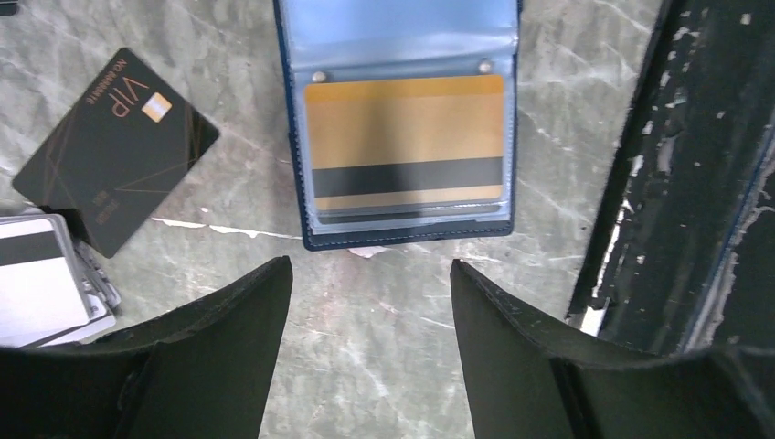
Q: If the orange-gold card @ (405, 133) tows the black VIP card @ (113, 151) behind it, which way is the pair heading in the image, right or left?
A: right
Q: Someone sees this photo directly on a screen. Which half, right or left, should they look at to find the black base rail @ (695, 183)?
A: right
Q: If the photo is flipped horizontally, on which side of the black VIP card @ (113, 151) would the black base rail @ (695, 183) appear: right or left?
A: left
